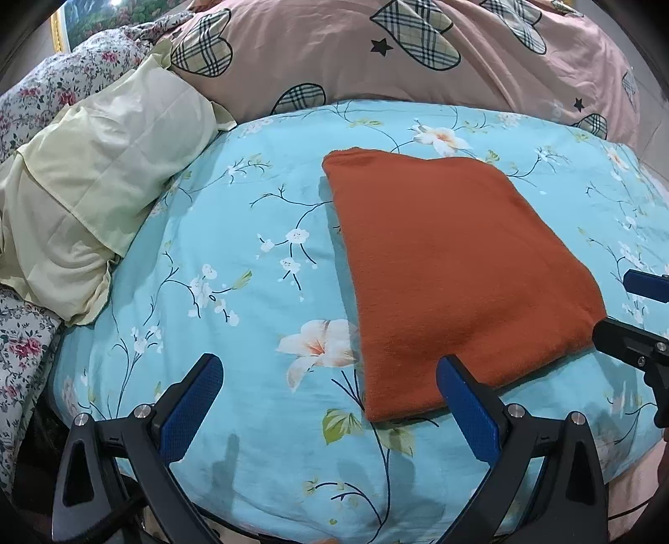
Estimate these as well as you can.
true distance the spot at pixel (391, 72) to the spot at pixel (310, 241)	44.4 centimetres.
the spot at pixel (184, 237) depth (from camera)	32.2 centimetres.
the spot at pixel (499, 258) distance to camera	18.9 centimetres.
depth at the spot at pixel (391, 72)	40.2 centimetres.
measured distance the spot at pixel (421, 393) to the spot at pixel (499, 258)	13.4 centimetres.
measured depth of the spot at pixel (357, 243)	21.4 centimetres.
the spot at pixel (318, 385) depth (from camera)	17.8 centimetres.
